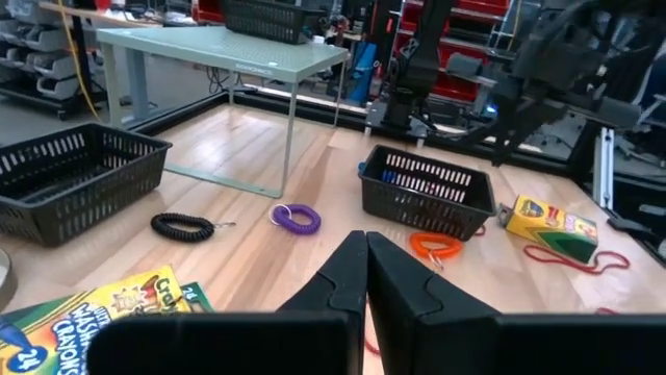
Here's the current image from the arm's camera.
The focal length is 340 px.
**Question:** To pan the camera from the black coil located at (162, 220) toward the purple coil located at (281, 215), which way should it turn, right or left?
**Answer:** right

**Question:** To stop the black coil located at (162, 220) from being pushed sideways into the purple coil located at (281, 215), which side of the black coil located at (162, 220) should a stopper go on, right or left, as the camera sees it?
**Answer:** right

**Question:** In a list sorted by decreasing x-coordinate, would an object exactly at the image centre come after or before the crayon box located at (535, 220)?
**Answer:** after

